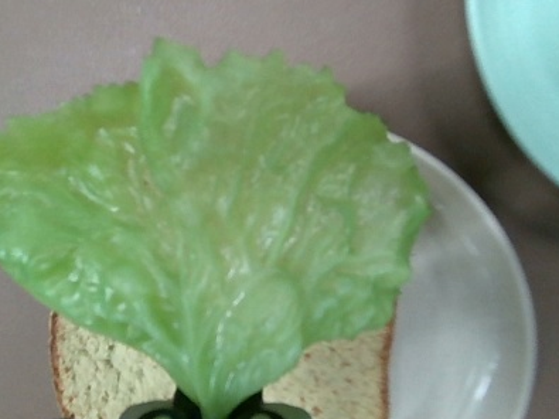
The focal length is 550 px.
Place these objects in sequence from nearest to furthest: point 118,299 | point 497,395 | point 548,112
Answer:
point 118,299 → point 548,112 → point 497,395

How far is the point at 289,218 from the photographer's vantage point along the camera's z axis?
124mm

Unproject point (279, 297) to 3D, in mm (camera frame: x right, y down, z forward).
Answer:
(0, 20, 123)

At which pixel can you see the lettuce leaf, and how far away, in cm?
(197,231), 12.1 cm

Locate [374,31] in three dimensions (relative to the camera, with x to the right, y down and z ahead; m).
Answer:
(0.039, -0.074, 0.225)

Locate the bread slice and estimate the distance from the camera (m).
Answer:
(338, 385), 0.236 m

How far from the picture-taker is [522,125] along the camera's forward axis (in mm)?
204

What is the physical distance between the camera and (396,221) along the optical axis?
0.13 m

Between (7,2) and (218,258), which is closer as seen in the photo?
(218,258)

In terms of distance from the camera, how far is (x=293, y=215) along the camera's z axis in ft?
0.41

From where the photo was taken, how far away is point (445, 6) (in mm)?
221

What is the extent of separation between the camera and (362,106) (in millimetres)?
231

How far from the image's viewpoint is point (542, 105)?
21.3 centimetres

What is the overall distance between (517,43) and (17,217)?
18.7cm

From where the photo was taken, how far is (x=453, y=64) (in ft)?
0.74

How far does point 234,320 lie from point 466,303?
0.15 meters

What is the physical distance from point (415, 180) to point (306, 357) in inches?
4.92

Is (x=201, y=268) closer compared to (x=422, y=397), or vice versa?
(x=201, y=268)

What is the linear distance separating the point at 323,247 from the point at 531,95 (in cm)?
13.1
